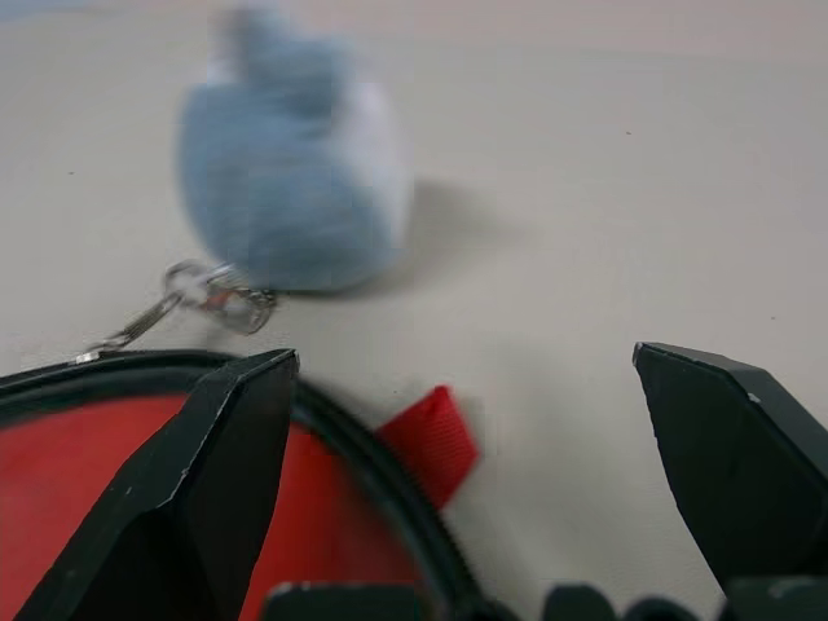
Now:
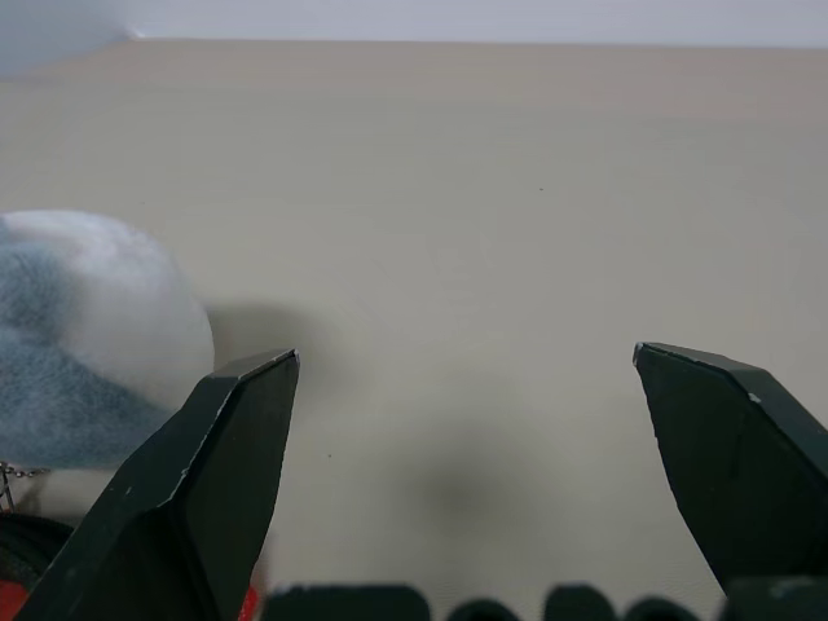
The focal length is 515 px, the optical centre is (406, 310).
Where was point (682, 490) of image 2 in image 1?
on the gripper
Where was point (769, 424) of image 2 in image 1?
on the gripper
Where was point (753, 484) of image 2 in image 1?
on the gripper
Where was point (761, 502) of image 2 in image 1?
on the gripper
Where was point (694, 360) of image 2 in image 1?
on the gripper
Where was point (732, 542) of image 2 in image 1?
on the gripper
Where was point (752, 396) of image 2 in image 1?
on the gripper
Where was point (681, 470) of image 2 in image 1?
on the gripper
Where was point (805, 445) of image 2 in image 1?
on the gripper
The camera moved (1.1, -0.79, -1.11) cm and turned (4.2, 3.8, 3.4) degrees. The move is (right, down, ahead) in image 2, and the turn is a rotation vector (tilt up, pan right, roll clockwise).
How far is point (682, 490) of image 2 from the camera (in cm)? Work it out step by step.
In image 1: it moves with the camera, so can't triangulate
Estimated depth: about 8.5 cm
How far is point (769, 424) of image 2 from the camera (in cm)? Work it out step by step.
In image 1: it moves with the camera, so can't triangulate
Estimated depth: about 6.6 cm
